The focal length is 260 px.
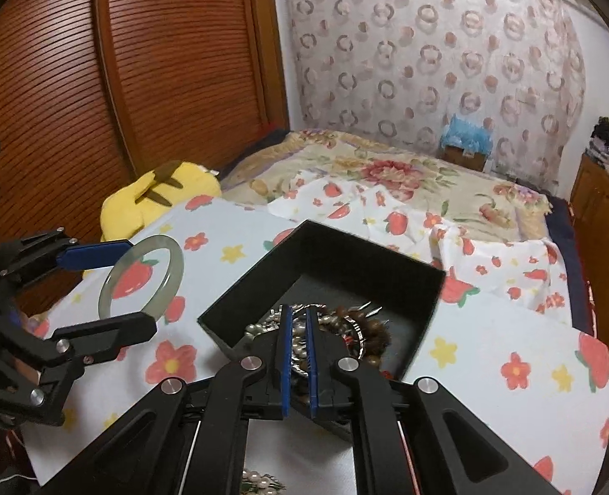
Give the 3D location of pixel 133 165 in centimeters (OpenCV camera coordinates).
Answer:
(-58.2, -28.4, 70.1)

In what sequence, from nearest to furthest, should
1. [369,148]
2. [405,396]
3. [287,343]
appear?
[405,396] < [287,343] < [369,148]

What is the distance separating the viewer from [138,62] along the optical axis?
1.788 ft

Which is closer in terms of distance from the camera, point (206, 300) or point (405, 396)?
point (405, 396)

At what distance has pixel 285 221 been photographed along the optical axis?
0.324 meters

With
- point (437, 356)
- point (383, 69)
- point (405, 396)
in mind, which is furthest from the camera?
point (383, 69)

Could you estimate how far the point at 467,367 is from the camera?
15.8cm

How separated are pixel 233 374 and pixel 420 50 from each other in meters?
2.010

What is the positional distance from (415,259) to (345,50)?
2025 millimetres

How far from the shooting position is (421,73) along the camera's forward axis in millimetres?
1354

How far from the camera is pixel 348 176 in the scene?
1010 mm

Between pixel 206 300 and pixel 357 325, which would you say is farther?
pixel 206 300

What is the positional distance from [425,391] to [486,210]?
3.206 feet

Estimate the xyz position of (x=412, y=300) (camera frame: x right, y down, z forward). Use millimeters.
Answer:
(86, 42, 189)

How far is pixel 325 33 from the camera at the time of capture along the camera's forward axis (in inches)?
57.85

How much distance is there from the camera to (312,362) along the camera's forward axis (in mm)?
84

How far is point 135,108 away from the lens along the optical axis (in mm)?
620

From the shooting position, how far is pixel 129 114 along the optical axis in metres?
0.611

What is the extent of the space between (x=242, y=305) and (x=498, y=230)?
2.845 feet

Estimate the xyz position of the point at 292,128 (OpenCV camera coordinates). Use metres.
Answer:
(-0.111, -1.123, 2.239)

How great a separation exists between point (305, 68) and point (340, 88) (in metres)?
0.358

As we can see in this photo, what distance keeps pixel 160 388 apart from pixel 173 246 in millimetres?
95

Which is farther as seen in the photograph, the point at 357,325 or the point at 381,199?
the point at 381,199
